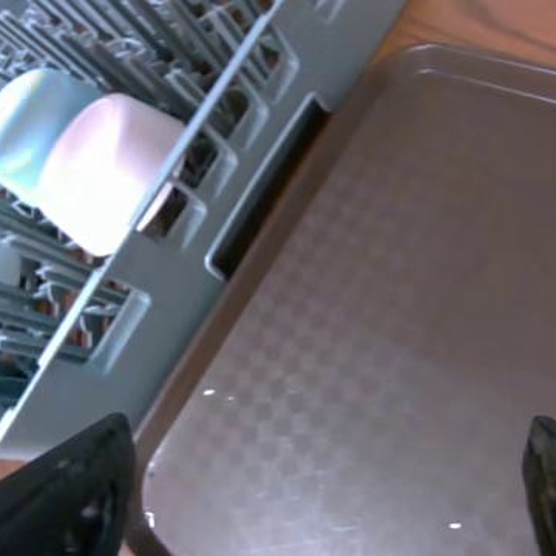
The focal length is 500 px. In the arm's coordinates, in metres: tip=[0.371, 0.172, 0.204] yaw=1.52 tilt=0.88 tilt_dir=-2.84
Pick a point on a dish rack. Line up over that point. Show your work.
Dish rack: at (54, 352)
Where the gripper would land: (473, 469)
Gap right in the image: about -0.216 m
Gap up in the image: about 0.062 m
Image right, in the arm's axes = (cos(yaw), sin(yaw)) = (cos(1.52), sin(1.52)) = (0.051, 0.999)
Image up, in the arm's axes = (-sin(yaw), cos(yaw)) = (-0.999, 0.051)
Move = gap right * image right + gap up * image up = -0.216 * (0.051, 0.999) + 0.062 * (-0.999, 0.051) = (-0.073, -0.213) m
Target = tip + move = (0.371, 0.172) + (-0.073, -0.213) = (0.298, -0.041) m
Distance to move = sqrt((-0.073)^2 + (-0.213)^2) = 0.225 m
Lined up already (within 0.02 m)? 0.225 >= 0.02, so no
